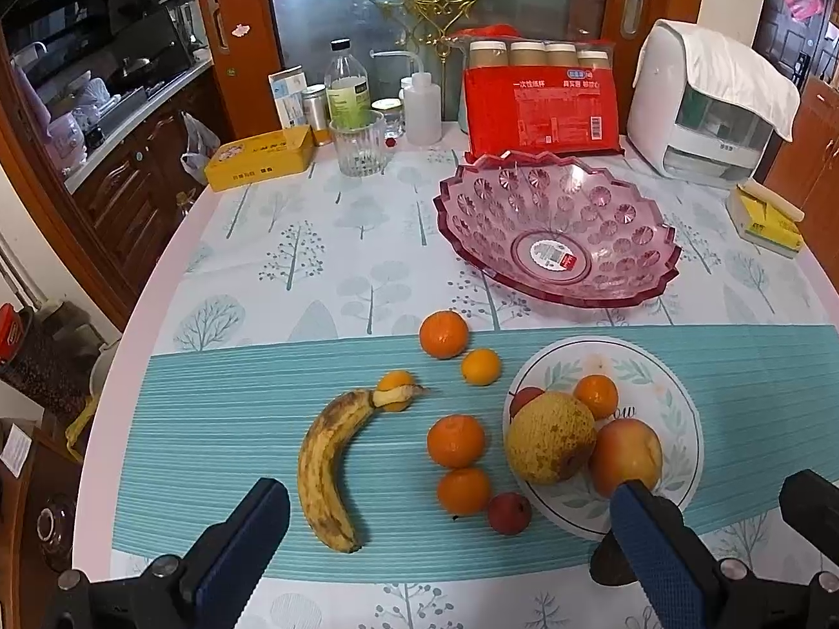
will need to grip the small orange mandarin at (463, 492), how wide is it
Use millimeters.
About 40 millimeters, judging by the image.

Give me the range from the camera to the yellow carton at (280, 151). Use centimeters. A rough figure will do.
About 52 centimeters.

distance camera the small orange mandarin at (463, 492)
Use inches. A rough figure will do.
Estimated at 11 inches.

